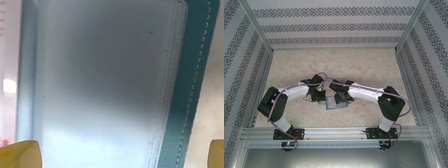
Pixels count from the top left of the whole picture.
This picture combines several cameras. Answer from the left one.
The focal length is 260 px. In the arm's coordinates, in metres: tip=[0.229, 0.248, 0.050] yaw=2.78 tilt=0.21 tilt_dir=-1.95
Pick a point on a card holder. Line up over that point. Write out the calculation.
Card holder: at (193, 91)
Going straight down, the gripper lands at: (124, 122)
Offset right in the image ≈ 0.030 m
Offset up in the image ≈ 0.014 m
Image right, in the arm's axes = (cos(yaw), sin(yaw)) = (cos(2.78), sin(2.78)) = (-0.935, 0.354)
Image up, in the arm's axes = (-sin(yaw), cos(yaw)) = (-0.354, -0.935)
Move = offset right × image right + offset up × image up = 0.030 × (-0.935, 0.354) + 0.014 × (-0.354, -0.935) = (-0.033, -0.002) m
Goal = tip + move = (0.229, 0.248) + (-0.033, -0.002) = (0.196, 0.246) m
Distance to move = √((-0.033)² + (-0.002)²) = 0.033 m
Lined up to begin with (within 0.02 m)? 0.033 ≥ 0.02, so no
